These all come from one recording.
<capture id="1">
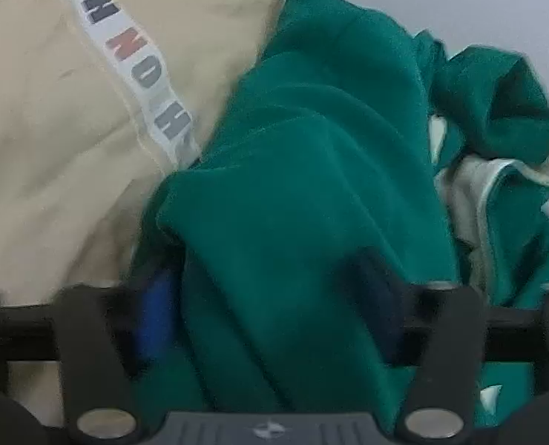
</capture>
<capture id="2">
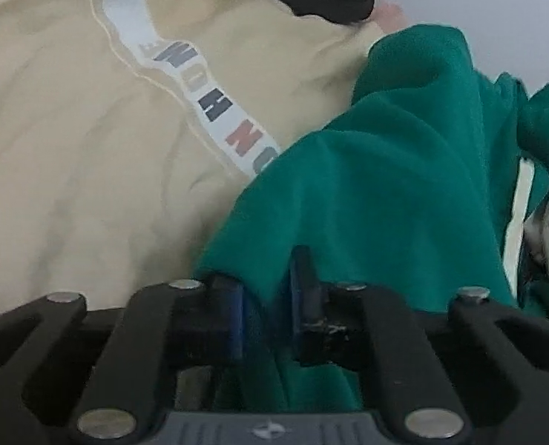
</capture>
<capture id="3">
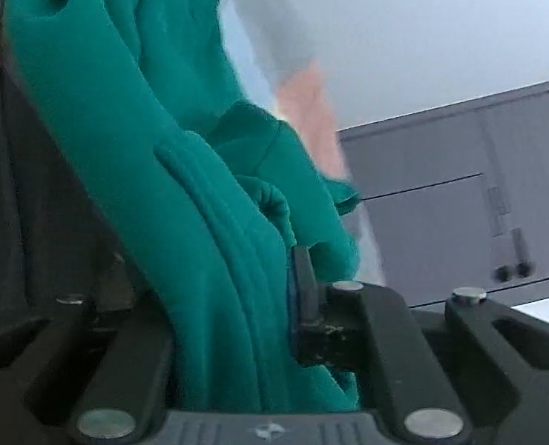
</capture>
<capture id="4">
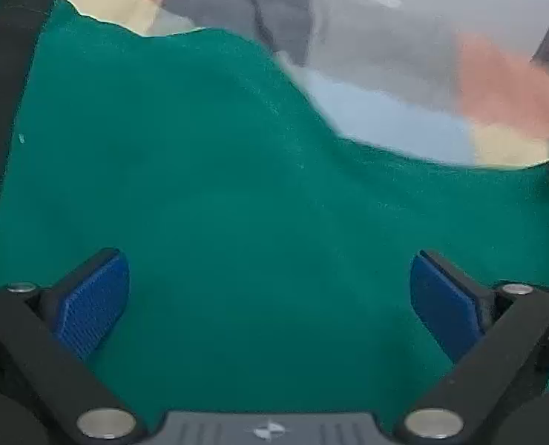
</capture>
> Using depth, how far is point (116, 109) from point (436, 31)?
41.2 cm
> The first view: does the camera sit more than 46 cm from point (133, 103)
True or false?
false
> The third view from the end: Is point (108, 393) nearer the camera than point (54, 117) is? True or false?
true
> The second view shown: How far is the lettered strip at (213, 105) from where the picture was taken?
24.9 cm
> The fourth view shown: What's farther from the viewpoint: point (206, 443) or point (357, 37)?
point (357, 37)
